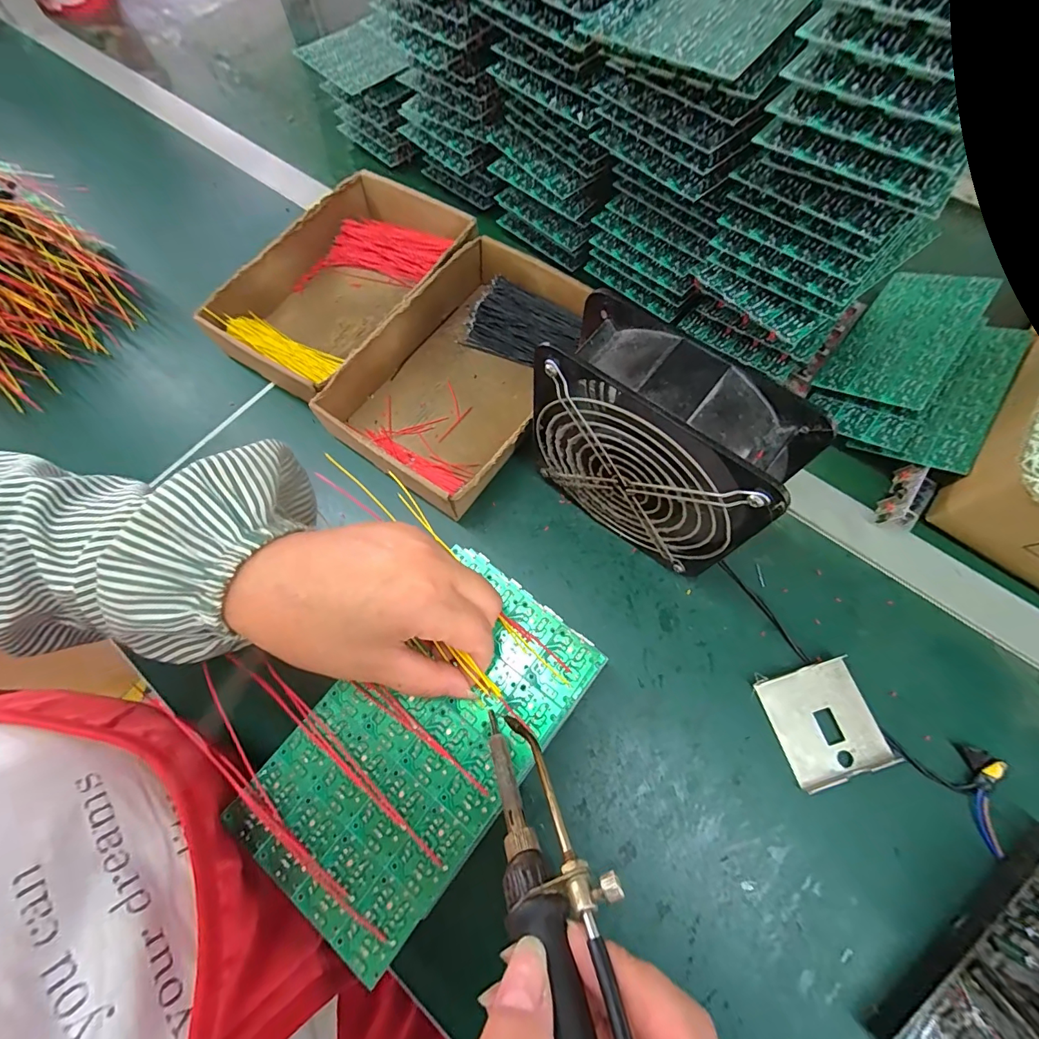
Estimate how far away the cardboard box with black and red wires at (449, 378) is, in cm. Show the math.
Edges: (541, 260), (379, 470)
Real span ≈ 22.6 cm
Span in the image = sqrt((541 - 379)^2 + (470 - 260)^2) = 265 px
Focal length ≈ 450 px
Distance = focal length * real span / span in the image = 450 * 22.6 / 265 = 38.4 cm
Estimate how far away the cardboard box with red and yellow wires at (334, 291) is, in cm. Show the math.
Edges: (242, 365), (418, 191)
Real span ≈ 23.1 cm
Span in the image = sqrt((418 - 242)^2 + (365 - 191)^2) = 247 px
Distance = focal length * real span / span in the image = 450 * 23.1 / 247 = 42.1 cm
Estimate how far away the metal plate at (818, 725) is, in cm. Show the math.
Edges: (797, 669), (849, 780)
Real span ≈ 8.1 cm
Span in the image = sqrt((849 - 797)^2 + (780 - 669)^2) = 123 px
Distance = focal length * real span / span in the image = 450 * 8.1 / 123 = 29.6 cm
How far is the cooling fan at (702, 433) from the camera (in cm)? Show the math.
Edges: (534, 356), (788, 505)
Real span ≈ 19.3 cm
Span in the image = sqrt((788 - 534)^2 + (505 - 356)^2) = 294 px
Distance = focal length * real span / span in the image = 450 * 19.3 / 294 = 29.5 cm
